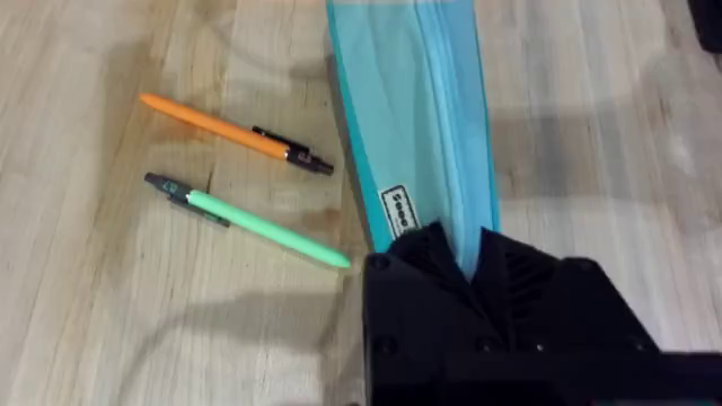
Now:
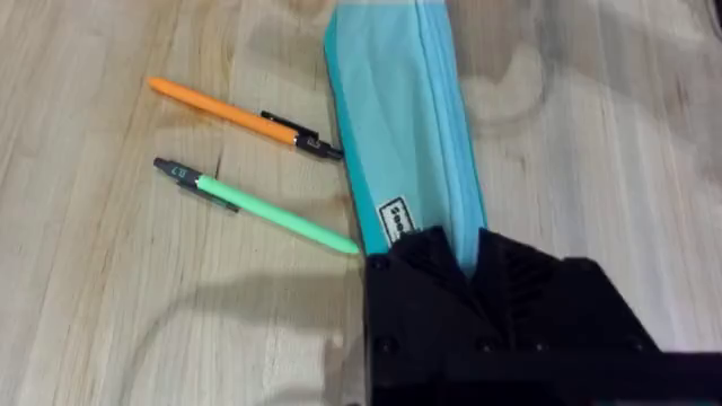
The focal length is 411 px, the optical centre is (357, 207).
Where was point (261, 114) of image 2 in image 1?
[252, 129]
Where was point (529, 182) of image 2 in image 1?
[518, 195]
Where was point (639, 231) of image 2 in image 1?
[627, 243]
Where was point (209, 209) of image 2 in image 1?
[200, 224]
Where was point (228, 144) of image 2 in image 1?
[220, 159]
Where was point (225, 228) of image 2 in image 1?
[215, 243]
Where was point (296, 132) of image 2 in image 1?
[287, 147]
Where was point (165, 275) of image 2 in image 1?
[155, 291]
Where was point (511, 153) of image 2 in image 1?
[500, 167]
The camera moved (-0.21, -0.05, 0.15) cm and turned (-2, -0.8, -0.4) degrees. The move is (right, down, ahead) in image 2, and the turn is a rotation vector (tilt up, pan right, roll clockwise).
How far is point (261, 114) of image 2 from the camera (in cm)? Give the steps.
In image 1: (252, 129)
Lens distortion: small
Corrected for the turn = (252, 129) rotated by (2, 0.8, 0.4) degrees = (258, 114)
Parallax in x = 258 − 261 = -3 px, too small to triangulate
Depth by eye ≈ 29.0 cm
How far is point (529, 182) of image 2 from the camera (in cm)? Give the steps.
In image 1: (518, 195)
Lens distortion: small
Corrected for the turn = (518, 195) rotated by (2, 0.8, 0.4) degrees = (525, 182)
Parallax in x = 525 − 529 = -4 px, too small to triangulate
Depth by eye ≈ 28.5 cm
